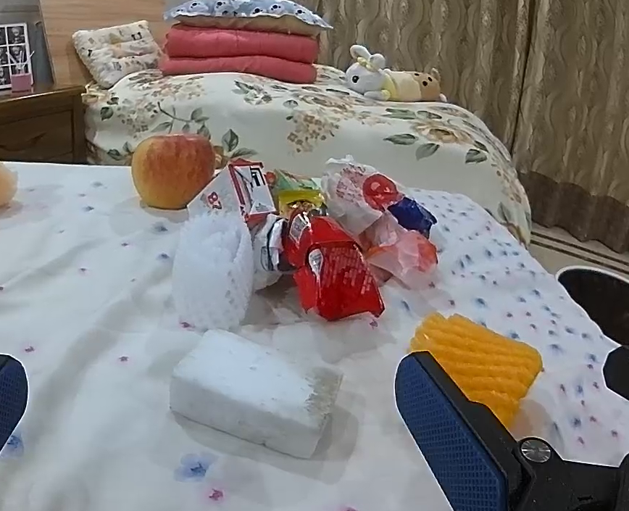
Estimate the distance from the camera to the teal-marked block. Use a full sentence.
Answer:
This image doesn't seem to have a teal-marked block in it.
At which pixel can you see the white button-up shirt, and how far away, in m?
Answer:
I can't answer that: there isn't a white button-up shirt in the photo.
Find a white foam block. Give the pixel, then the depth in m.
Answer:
(256, 393), 0.20 m
